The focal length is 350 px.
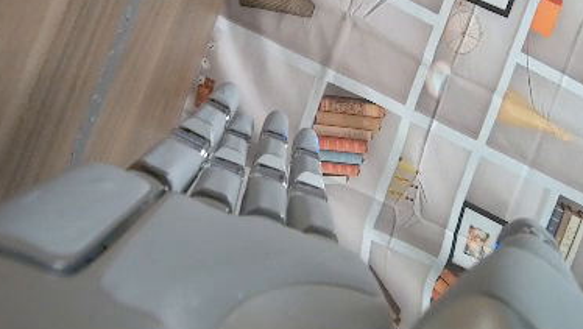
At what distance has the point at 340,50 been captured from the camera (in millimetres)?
548

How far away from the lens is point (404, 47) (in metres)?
0.555

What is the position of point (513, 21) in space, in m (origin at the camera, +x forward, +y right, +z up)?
(0.563, 0.374, 0.224)

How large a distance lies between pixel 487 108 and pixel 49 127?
0.607m

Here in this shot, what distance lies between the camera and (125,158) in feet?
1.216

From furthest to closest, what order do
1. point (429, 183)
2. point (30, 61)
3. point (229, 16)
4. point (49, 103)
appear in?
point (429, 183)
point (229, 16)
point (49, 103)
point (30, 61)

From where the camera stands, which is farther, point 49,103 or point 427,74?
point 427,74

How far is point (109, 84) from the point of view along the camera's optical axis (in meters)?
0.278

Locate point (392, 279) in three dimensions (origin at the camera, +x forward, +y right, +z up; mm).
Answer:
(608, 172, -180)

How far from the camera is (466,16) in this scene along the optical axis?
55.7 centimetres

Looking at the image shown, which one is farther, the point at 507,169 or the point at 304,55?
the point at 507,169

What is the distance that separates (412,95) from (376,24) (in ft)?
0.407

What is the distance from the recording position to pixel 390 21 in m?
0.548

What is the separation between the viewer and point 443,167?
23.07 inches

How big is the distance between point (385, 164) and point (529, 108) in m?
0.266

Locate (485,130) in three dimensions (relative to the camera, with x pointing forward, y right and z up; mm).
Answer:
(584, 330, 56)

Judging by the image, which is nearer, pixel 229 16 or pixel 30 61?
pixel 30 61

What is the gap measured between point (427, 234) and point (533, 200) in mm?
199

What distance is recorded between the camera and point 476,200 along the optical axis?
0.600 metres

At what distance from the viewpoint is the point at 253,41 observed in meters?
0.535

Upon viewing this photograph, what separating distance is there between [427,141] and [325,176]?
0.599 ft

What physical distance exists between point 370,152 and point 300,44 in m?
0.198

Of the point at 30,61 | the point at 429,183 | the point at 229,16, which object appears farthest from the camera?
the point at 429,183
